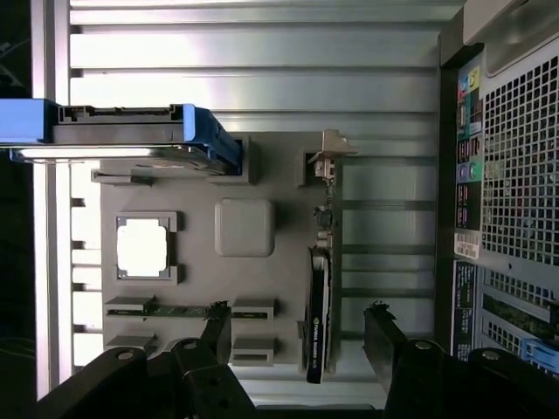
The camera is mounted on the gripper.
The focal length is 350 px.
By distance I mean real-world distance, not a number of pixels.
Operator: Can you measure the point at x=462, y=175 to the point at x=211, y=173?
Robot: around 200 millimeters
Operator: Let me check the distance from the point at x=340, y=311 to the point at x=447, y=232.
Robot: around 115 millimeters
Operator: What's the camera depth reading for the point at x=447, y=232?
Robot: around 289 millimeters
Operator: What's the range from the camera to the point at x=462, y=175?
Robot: around 277 millimeters
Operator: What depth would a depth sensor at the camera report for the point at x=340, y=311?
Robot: around 310 millimeters
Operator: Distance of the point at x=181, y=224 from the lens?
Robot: around 308 millimeters
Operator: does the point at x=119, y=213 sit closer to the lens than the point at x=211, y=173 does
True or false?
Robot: false
